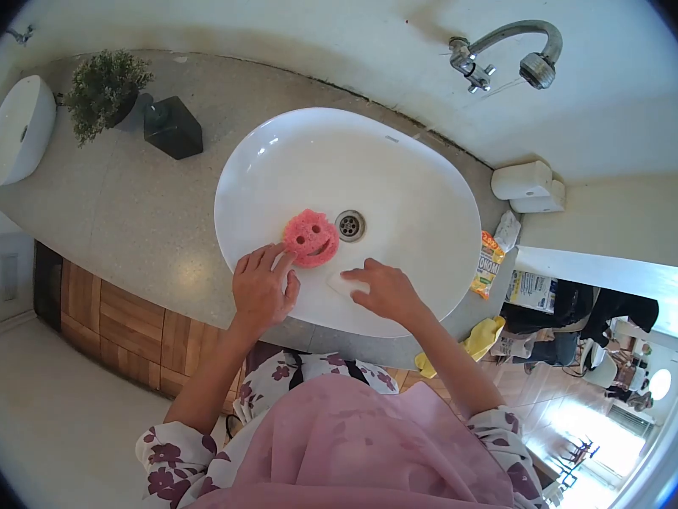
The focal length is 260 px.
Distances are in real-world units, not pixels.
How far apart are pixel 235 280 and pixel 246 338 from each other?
0.088m

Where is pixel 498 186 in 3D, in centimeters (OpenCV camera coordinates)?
(43.0, -18.2, 59.5)

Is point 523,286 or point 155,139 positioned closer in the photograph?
point 155,139

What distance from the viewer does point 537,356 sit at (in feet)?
4.616

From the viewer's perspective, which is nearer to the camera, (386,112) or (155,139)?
(155,139)

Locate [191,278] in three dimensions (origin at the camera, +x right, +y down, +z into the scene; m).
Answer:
(-0.309, 0.051, 0.484)

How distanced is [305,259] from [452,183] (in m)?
0.306

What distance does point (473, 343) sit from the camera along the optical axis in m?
0.616

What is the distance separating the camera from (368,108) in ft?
1.727

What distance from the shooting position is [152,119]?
0.982 feet

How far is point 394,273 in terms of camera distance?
387 millimetres

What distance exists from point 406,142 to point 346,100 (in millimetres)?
206

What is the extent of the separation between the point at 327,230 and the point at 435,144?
0.361 metres

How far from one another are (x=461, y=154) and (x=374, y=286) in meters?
0.451

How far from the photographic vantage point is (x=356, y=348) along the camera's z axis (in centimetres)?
57.2

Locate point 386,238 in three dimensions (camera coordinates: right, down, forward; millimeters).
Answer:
(96, -33, 521)

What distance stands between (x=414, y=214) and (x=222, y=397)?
0.460 meters

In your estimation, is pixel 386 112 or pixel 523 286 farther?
pixel 523 286

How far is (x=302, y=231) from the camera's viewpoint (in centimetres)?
44.9

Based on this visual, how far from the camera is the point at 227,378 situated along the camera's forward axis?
1.052 feet

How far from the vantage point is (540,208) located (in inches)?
21.19

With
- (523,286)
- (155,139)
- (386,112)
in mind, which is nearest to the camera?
(155,139)

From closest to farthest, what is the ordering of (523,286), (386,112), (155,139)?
(155,139), (386,112), (523,286)
